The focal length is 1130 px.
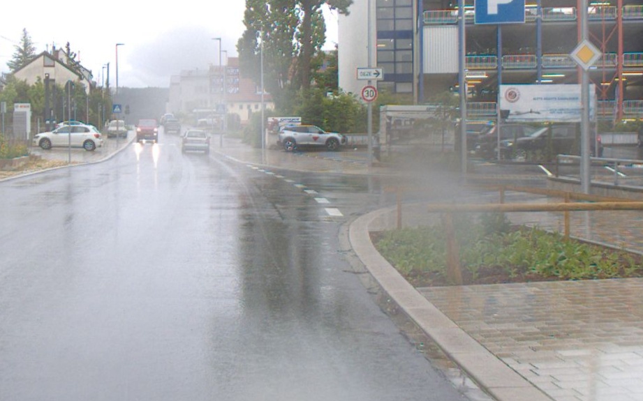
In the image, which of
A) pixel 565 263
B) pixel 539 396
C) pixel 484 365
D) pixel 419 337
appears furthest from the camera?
pixel 565 263

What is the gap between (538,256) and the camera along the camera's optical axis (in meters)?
12.5

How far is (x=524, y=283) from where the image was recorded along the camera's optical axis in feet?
36.7

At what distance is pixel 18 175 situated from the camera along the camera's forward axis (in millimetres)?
35530

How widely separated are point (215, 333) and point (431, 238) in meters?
6.52

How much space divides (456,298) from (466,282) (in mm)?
813

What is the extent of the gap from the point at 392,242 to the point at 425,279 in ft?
8.55

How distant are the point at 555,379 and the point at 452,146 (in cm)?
3662

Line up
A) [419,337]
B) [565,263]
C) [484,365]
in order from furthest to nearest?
[565,263] → [419,337] → [484,365]

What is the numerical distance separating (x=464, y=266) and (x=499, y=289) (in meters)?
0.59

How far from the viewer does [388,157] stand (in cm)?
4262

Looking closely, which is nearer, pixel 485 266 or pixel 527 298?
pixel 527 298

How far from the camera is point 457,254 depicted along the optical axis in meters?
12.6

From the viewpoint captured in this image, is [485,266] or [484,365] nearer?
[484,365]

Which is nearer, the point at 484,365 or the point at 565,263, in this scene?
the point at 484,365

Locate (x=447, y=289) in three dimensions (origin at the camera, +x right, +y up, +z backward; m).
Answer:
(1.16, -0.79, -10.82)

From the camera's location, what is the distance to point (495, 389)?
7.01m

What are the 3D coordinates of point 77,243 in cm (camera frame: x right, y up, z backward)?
(-325, -55, -1488)

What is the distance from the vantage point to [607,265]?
12.2 metres

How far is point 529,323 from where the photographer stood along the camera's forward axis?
9107 mm

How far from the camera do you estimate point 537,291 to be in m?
10.8

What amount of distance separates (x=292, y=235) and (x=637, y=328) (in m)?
33.8

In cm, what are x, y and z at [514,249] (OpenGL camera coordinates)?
(217, -52, -1319)
